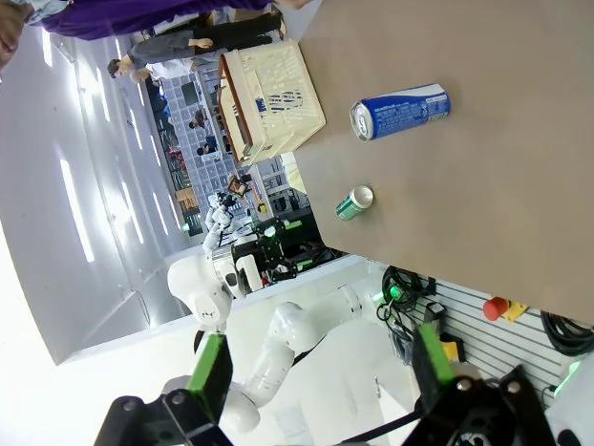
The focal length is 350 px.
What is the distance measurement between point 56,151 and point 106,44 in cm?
326.4

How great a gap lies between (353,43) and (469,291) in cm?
55.2

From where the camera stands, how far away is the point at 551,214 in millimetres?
305

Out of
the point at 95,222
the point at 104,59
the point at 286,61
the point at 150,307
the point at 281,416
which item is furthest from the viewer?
the point at 104,59

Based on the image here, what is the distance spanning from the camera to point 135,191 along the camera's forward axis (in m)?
4.847

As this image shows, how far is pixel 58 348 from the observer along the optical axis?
5.804 ft

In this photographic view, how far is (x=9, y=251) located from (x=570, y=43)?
2.443 metres

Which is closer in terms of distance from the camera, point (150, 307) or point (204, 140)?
point (150, 307)

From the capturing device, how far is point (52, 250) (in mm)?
2160

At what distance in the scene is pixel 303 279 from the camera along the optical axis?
2.047 metres

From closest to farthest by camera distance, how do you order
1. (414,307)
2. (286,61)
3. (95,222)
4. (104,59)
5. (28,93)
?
(286,61)
(414,307)
(28,93)
(95,222)
(104,59)

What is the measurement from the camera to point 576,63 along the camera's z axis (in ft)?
0.700

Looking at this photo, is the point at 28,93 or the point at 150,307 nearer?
the point at 28,93

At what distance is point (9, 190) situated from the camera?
5.715 ft

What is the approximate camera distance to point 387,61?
0.500 meters

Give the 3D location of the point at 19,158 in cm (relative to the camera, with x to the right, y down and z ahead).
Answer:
(-208.3, -49.6, 197.4)

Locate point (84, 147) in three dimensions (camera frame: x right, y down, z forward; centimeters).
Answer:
(-246.6, -88.3, 343.8)

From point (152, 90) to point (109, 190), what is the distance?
231.2 centimetres

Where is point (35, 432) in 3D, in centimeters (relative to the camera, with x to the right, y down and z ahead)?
(-180.3, 142.6, 155.5)

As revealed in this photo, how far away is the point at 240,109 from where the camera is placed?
75.0cm

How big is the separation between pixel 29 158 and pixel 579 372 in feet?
10.425

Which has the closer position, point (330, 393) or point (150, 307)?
point (330, 393)

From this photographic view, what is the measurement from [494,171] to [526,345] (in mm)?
367
